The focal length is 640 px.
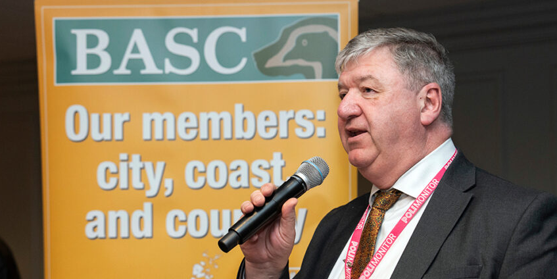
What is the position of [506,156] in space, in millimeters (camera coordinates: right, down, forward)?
(1519, 112, 4240)

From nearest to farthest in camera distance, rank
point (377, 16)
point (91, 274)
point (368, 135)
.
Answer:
1. point (368, 135)
2. point (91, 274)
3. point (377, 16)

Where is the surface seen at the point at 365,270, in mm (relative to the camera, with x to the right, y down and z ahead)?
(191, 289, 1401)

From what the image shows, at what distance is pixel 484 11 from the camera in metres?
4.19

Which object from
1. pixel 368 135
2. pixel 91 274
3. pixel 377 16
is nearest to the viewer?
pixel 368 135

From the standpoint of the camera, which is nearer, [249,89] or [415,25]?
[249,89]

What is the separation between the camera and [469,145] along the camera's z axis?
4.41m

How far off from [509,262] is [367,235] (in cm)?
35

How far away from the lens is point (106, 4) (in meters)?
2.24

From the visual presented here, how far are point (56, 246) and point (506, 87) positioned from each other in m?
3.13

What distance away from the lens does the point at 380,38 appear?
156cm

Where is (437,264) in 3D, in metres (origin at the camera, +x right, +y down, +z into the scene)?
(0.33, 0.26, 1.32)

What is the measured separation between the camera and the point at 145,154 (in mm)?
2208

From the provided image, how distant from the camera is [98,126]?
221cm

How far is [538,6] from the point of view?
398 centimetres

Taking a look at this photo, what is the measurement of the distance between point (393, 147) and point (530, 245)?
1.26ft

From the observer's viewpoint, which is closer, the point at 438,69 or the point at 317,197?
the point at 438,69

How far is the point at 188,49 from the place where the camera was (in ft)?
7.34

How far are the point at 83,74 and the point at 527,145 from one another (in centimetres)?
302

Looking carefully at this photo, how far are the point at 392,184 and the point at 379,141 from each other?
0.12 metres

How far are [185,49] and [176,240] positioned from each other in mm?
667

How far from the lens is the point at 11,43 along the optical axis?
205 inches
